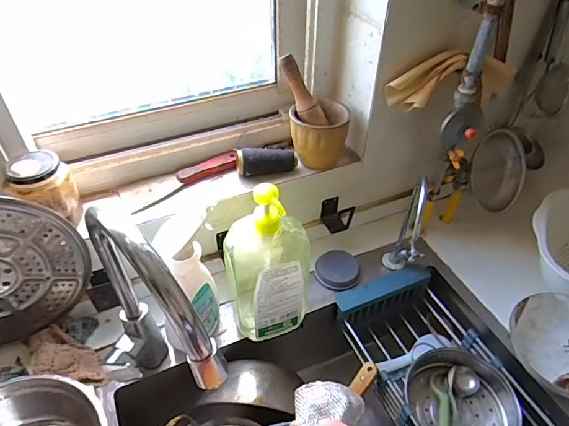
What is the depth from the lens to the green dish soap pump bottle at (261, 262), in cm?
64.3
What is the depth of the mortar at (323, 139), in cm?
76.4
